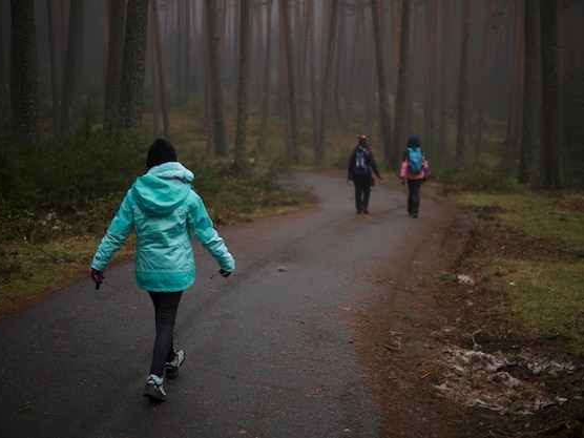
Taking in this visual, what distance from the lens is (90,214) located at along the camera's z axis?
465 inches

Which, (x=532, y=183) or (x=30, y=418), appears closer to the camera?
(x=30, y=418)

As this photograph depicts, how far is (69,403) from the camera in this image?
4548 mm

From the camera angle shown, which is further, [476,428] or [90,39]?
[90,39]

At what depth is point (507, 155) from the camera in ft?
122

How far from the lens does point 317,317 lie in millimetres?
7372

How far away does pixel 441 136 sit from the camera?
34138mm

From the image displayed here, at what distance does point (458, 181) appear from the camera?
81.7 feet

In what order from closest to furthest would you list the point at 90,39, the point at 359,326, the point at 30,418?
the point at 30,418, the point at 359,326, the point at 90,39

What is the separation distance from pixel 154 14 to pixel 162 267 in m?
29.7

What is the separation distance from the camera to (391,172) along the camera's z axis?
93.2ft

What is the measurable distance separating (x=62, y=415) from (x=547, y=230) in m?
12.7

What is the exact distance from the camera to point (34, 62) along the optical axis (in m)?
14.6

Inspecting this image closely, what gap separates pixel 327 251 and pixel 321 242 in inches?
37.2

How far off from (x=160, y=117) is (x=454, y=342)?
42.4m

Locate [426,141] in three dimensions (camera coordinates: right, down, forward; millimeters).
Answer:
(9228, -5314, 39104)

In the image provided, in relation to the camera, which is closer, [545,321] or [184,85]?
[545,321]

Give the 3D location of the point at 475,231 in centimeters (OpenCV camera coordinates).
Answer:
(457, 31, 1425)

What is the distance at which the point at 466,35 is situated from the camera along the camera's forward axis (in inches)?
1163

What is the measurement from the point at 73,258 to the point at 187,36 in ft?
127

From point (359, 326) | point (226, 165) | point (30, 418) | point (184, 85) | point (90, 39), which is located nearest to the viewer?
point (30, 418)

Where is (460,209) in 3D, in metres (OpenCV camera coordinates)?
(5.47, -0.31, 18.56)

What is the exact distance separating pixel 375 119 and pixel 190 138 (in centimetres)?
2031
